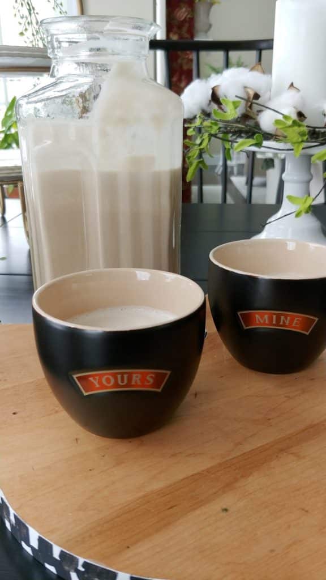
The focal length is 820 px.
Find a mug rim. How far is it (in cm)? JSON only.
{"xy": [114, 331], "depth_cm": 43.8}
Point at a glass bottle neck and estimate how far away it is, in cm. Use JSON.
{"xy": [97, 67], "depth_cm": 62.9}
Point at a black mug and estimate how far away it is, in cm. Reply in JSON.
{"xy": [119, 357], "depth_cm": 44.3}
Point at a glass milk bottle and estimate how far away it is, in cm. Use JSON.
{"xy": [100, 153], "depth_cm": 62.6}
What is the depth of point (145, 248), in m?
0.666
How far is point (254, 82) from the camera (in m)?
0.810
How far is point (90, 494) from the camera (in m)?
0.440
